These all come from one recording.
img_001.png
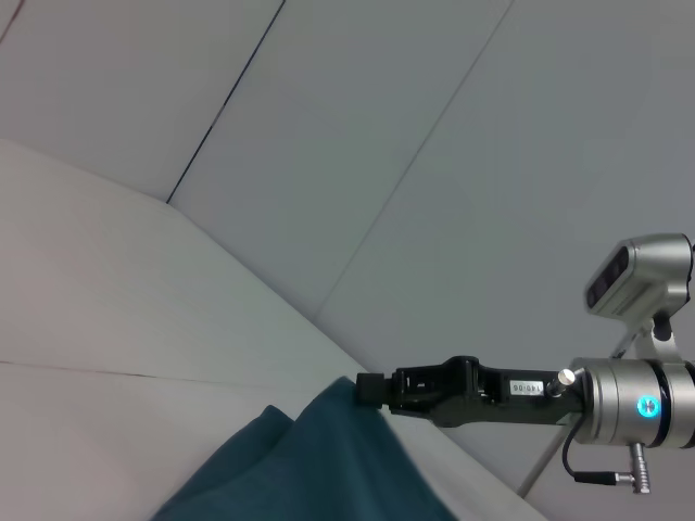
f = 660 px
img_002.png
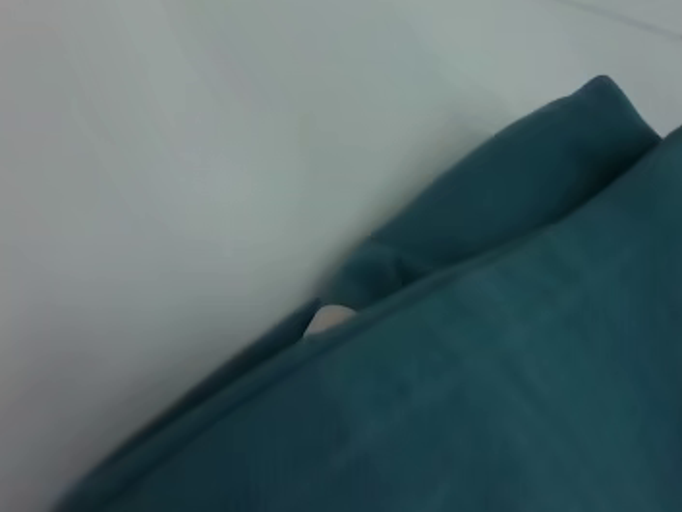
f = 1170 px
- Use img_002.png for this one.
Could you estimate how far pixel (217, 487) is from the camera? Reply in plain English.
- 20.4 cm or so.
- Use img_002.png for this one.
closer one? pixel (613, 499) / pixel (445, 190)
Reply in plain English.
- That's pixel (613, 499).
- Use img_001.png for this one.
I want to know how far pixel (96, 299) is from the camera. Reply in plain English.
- It's 58.9 cm away.
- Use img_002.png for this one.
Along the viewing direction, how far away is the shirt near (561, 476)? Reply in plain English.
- Somewhere near 23.7 cm.
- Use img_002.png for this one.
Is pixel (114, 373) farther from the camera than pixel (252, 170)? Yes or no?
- no
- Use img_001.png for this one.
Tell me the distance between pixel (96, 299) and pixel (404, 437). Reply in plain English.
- That's roughly 35.7 cm.
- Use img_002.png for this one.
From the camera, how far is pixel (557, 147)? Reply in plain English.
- Close to 34.1 cm.
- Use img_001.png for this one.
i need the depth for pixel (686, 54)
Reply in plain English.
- 77.9 cm from the camera.
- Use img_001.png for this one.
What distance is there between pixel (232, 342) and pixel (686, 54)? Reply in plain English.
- Somewhere around 61.8 cm.
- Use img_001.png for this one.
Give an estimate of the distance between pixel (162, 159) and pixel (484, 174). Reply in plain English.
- 56.5 cm or so.
